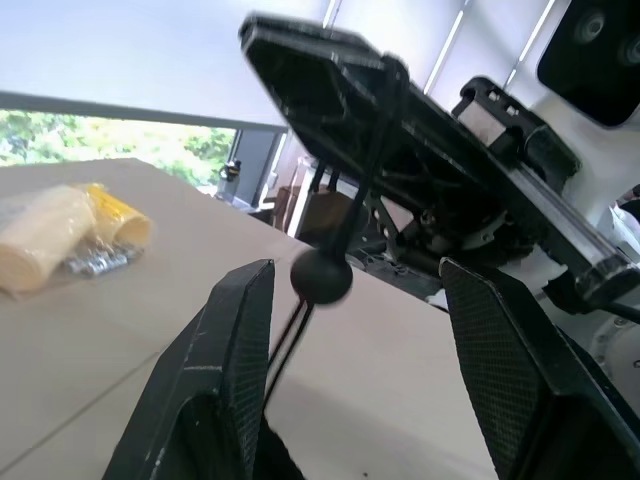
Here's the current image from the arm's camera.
* **small round black bead pixel:** 322,277
* **additional distance the spot at 78,286 beyond the spot at 337,150:** 273 mm
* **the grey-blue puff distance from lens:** not in this picture
